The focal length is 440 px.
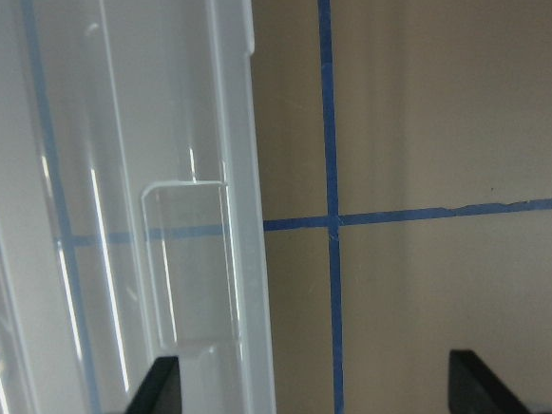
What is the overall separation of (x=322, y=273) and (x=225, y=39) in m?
0.259

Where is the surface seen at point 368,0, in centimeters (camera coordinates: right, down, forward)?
(7.6, -17.0, 36.2)

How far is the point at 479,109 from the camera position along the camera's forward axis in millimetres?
388

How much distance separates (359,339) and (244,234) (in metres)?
0.256

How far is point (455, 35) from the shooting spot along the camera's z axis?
373mm

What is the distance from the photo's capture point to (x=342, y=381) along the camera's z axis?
43.7cm

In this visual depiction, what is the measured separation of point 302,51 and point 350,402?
1.108 ft

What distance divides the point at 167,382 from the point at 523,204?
1.272ft

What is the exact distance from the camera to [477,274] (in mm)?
423

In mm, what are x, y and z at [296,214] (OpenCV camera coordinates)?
(19, 6, 397)

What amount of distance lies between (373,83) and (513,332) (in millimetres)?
285

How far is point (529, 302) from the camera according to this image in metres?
0.433

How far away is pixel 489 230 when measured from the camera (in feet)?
1.356

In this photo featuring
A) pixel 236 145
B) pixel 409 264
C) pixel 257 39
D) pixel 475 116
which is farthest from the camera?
pixel 409 264

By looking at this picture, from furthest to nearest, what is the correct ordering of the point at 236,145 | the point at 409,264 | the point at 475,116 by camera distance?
the point at 409,264, the point at 475,116, the point at 236,145

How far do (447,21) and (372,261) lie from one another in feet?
0.718

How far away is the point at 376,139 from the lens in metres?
0.388

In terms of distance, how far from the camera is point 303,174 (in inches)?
15.36

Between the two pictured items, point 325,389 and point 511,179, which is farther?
point 325,389

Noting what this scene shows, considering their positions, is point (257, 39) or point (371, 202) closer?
point (257, 39)

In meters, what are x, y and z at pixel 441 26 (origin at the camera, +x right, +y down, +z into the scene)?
(0.140, -0.153, 0.370)

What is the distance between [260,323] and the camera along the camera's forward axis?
0.752ft

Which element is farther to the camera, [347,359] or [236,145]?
[347,359]
